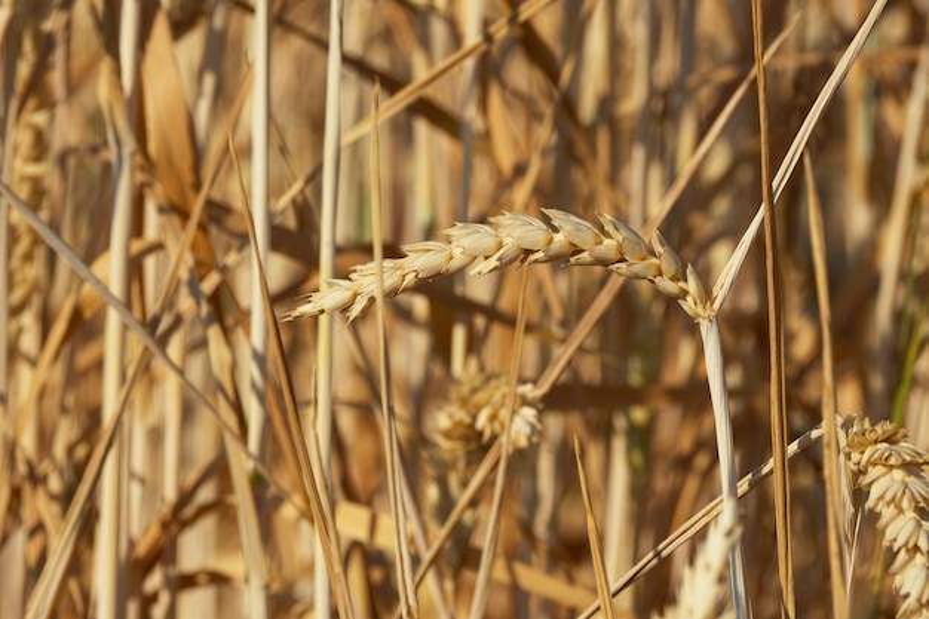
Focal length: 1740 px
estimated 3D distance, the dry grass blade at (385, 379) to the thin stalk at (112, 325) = 0.127m
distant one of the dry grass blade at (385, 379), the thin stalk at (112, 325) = the thin stalk
